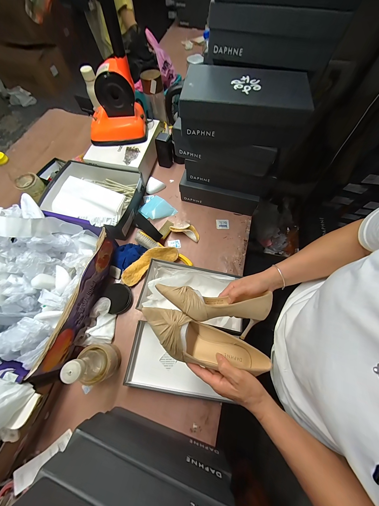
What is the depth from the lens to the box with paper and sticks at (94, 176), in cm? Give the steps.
Edges: (53, 178), (137, 211)
Real size across the view: about 34.6 cm
Size in pixels = sqrt((137 - 53)^2 + (211 - 178)^2) = 90 px
Focal length: about 180 px
Depth = focal length * real size / size in pixels = 180 * 34.6 / 90 = 69.2 cm
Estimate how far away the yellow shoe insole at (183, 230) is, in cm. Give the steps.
Edges: (169, 226), (199, 239)
Real size across the view: about 12.0 cm
Size in pixels = sqrt((199 - 169)^2 + (239 - 226)^2) = 33 px
Depth = focal length * real size / size in pixels = 180 * 12.0 / 33 = 65.5 cm
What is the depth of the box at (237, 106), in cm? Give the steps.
Edges: (179, 99), (314, 109)
Real size across the view: about 34.6 cm
Size in pixels = sqrt((314 - 179)^2 + (109 - 99)^2) = 135 px
Depth = focal length * real size / size in pixels = 180 * 34.6 / 135 = 46.1 cm
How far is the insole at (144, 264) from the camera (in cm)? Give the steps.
Edges: (121, 281), (176, 248)
Real size across the view: about 21.5 cm
Size in pixels = sqrt((176 - 121)^2 + (281 - 248)^2) = 64 px
Depth = focal length * real size / size in pixels = 180 * 21.5 / 64 = 60.5 cm
